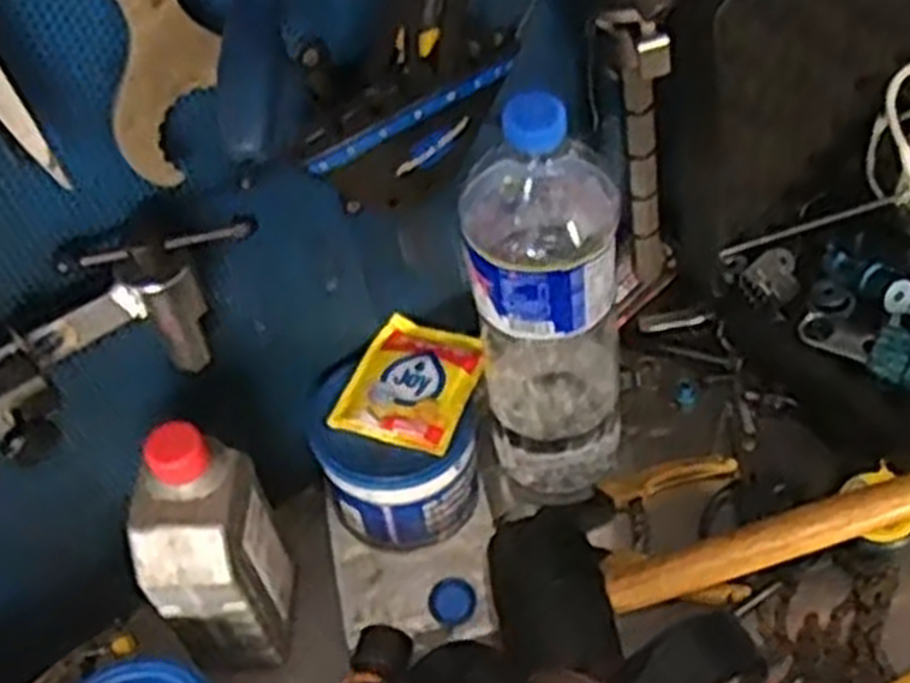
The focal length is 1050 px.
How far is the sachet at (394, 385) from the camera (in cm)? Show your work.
Opposite edges: (355, 367), (469, 402)
Real size: about 7.8 cm
Apparent size = sqrt((469 - 355)^2 + (402 - 367)^2) = 119 px
Distance = focal length * real size / apparent size = 1050 * 7.8 / 119 = 68.8 cm
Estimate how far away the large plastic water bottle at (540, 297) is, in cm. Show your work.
Opposite edges: (540, 91), (540, 506)
Real size: about 25.6 cm
Apparent size = 506 - 91 = 415 px
Distance = focal length * real size / apparent size = 1050 * 25.6 / 415 = 64.8 cm
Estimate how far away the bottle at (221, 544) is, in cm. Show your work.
Opposite edges: (160, 423), (258, 668)
Real size: about 15.3 cm
Apparent size = sqrt((258 - 160)^2 + (668 - 423)^2) = 264 px
Distance = focal length * real size / apparent size = 1050 * 15.3 / 264 = 60.9 cm
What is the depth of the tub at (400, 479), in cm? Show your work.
Opposite edges: (354, 356), (354, 536)
Real size: about 12.1 cm
Apparent size = 536 - 356 = 180 px
Distance = focal length * real size / apparent size = 1050 * 12.1 / 180 = 70.6 cm
